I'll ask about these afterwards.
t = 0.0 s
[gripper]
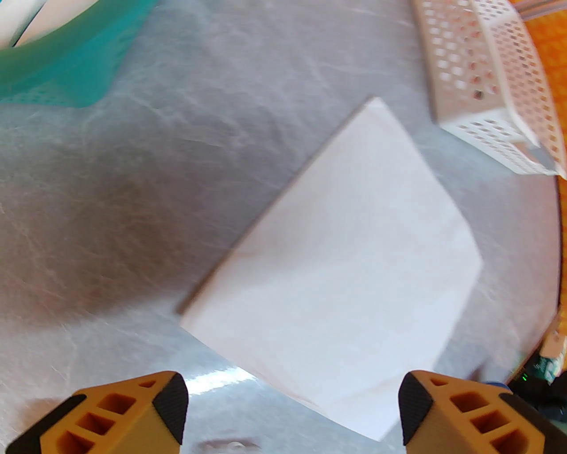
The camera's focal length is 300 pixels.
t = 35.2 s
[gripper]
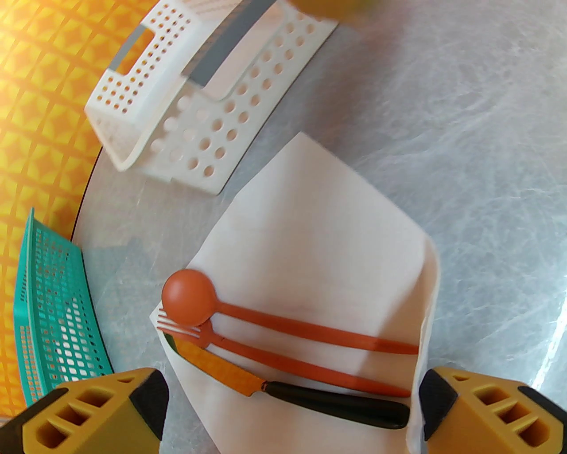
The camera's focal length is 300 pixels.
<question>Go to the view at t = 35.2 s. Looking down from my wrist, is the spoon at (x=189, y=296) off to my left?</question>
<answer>yes</answer>
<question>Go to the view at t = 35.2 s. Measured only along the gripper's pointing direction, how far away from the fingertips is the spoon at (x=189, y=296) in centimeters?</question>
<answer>Projected onto the approach axis, the distance from the fingertips to the spoon at (x=189, y=296) comes to 9.3 centimetres.</answer>
